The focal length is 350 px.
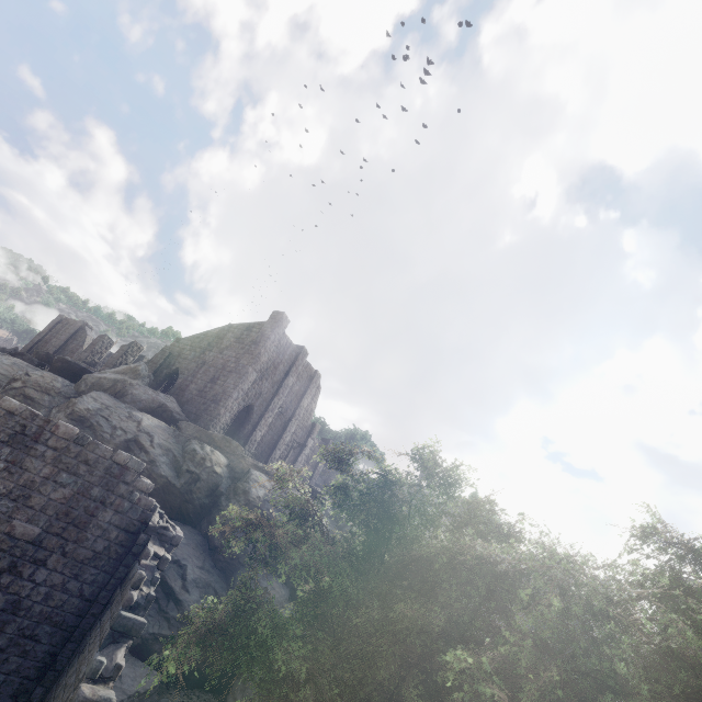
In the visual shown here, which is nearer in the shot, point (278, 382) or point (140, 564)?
point (140, 564)

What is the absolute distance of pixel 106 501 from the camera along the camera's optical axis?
1213 centimetres

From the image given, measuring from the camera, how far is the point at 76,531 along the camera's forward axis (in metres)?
11.5

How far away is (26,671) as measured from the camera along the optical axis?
1029cm

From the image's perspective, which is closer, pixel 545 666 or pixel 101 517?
pixel 545 666

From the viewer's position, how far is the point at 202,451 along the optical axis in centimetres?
2094

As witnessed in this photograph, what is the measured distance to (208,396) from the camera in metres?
28.7

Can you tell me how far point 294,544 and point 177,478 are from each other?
15.7 meters

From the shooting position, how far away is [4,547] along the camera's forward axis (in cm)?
1055

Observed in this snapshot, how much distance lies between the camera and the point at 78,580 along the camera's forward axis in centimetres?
1132

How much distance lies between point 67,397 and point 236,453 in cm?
1084

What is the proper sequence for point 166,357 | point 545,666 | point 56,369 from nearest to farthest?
point 545,666, point 56,369, point 166,357

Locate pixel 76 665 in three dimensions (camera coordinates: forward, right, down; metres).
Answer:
(9.57, -7.49, 8.57)

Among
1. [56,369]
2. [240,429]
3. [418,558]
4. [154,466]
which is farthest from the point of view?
[240,429]

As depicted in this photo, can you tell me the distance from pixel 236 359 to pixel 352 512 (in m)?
22.6

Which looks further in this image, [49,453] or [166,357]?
[166,357]

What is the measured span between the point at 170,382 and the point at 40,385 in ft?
42.9

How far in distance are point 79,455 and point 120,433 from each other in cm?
866

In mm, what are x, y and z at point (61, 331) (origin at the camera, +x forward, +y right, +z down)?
(40406, -33272, -2210)

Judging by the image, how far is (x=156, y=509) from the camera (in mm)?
13039

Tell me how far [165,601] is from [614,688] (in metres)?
17.4

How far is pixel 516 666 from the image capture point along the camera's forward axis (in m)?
4.40

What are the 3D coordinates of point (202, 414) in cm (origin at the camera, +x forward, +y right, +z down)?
(2775, -1175, 499)
